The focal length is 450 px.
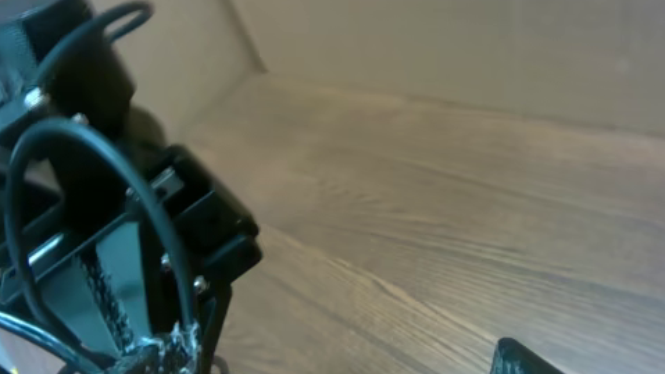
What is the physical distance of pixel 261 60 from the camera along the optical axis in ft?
3.92

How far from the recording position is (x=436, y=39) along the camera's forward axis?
0.77 metres

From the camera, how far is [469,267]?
59.3 centimetres

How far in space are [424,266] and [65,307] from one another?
19.99 inches

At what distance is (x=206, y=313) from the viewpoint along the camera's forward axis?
0.641ft

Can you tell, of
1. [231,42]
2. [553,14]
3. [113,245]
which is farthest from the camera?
[231,42]

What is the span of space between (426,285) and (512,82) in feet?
1.22

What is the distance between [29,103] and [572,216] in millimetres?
614

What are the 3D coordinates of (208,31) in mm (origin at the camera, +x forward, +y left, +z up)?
(1124, 303, 384)

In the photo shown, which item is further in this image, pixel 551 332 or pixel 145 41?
pixel 145 41

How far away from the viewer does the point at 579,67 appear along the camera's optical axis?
0.64 m

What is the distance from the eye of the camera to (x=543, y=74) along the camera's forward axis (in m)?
0.68

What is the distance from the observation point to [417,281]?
0.60 metres

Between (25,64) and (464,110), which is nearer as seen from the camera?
(25,64)

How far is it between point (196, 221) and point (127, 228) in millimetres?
37

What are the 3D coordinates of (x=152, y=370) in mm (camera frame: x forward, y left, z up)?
(76, 30, -31)

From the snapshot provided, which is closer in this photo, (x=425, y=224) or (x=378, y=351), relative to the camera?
(x=378, y=351)

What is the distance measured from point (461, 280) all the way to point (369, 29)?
512 millimetres

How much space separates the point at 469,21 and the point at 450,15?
1.39 inches

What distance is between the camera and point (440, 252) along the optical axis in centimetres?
62.5

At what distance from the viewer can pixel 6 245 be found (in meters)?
0.18

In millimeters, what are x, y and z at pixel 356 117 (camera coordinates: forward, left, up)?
(924, -50, 142)

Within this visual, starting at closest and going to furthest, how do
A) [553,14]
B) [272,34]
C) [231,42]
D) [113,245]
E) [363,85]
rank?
[113,245] → [553,14] → [363,85] → [272,34] → [231,42]
